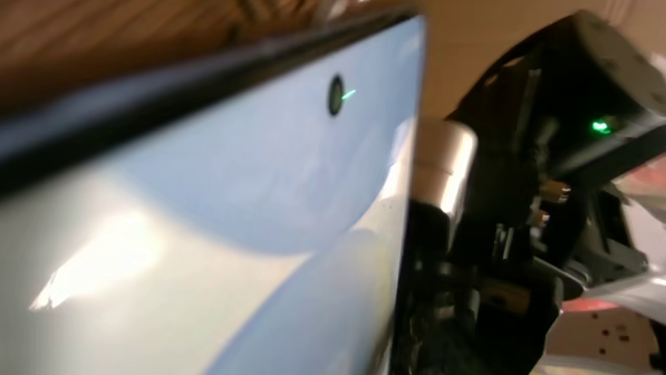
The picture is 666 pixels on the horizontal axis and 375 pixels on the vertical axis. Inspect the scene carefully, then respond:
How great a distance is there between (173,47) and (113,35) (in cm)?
3.6

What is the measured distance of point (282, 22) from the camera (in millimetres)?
300

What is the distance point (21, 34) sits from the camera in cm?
12.1

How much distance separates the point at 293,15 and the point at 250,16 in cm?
7.5

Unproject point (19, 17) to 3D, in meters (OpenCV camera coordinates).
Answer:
(-0.103, -0.056, 0.120)

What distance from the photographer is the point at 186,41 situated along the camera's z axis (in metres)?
0.194

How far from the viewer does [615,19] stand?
2.123 feet

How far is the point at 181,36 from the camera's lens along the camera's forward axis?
191 millimetres

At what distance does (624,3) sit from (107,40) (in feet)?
2.691

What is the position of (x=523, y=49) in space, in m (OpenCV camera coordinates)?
(0.082, -0.059, 0.154)

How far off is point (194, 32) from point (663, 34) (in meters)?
0.832

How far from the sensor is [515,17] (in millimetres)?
675

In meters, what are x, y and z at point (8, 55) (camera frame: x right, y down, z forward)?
(-0.105, -0.043, 0.118)

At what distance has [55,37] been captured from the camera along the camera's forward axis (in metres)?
0.131

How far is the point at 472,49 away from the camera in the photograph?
728 millimetres

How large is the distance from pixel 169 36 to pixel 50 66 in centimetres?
6.4

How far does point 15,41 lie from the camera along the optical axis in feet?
0.393

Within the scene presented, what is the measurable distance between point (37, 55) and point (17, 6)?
0.59 inches
